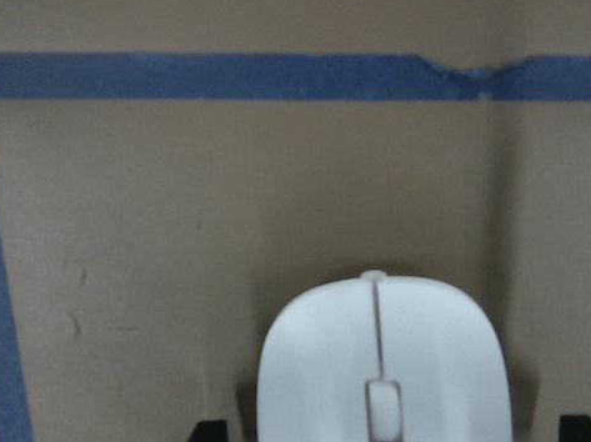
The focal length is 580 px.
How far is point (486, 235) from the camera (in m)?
0.137
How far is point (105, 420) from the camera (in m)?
0.150
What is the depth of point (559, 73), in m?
0.127
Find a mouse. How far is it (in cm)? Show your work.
Pixel: (385, 411)
Opposite edges: (258, 397), (509, 397)
Size in the image = 509 - 258 = 251 px
Physical size ≈ 5.5 cm
Depth = focal length · physical size / size in the image = 580 · 5.5 / 251 = 12.7 cm
